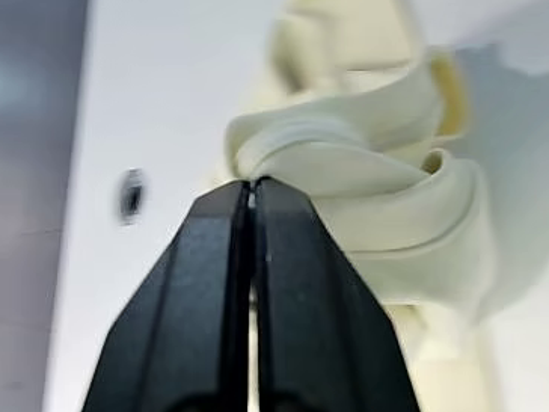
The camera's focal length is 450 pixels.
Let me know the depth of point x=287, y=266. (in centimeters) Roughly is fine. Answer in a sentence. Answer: The camera is separated from point x=287, y=266 by 7 cm.
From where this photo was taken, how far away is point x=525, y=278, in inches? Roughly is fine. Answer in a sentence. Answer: The distance from the camera to point x=525, y=278 is 8 in.
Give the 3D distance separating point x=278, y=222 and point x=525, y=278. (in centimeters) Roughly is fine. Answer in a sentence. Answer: Measured point to point, point x=278, y=222 and point x=525, y=278 are 18 cm apart.
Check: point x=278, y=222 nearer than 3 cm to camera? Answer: no
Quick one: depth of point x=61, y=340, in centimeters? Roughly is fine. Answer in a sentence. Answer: Point x=61, y=340 has a depth from the camera of 57 cm.
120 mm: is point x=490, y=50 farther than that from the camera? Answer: yes
